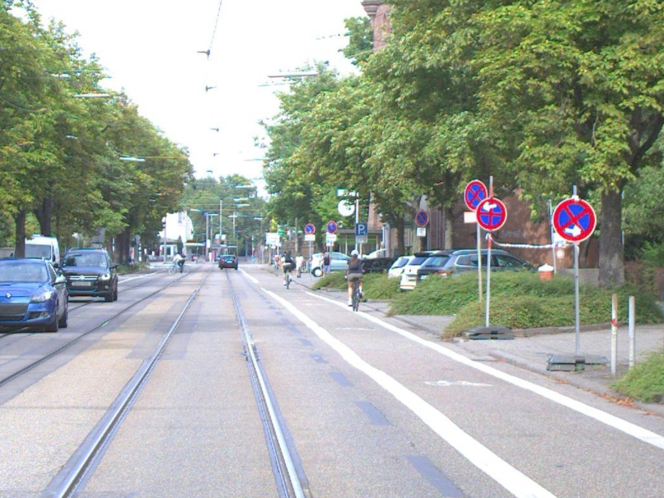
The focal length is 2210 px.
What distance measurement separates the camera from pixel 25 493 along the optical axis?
13.7 metres

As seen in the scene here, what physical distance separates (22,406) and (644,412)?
20.5 ft

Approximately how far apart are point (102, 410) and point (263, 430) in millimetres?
2704

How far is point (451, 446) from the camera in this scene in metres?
17.9

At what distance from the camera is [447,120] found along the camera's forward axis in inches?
2788

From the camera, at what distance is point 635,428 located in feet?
67.2

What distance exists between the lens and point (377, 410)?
2173cm

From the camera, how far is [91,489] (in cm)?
1434

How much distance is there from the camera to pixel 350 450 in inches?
682

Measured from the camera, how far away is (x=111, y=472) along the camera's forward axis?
49.7ft

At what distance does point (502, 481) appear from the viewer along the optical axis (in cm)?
1519

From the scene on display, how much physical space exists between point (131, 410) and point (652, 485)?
286 inches

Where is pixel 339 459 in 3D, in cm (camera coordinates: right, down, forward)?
(6, 155, 1646)

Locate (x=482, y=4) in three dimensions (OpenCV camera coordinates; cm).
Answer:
(298, -481, 4400)

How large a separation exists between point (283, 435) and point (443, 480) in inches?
139

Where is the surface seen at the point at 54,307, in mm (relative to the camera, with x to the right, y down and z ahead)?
(-5388, 1129, 42666)

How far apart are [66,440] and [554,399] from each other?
8.22m
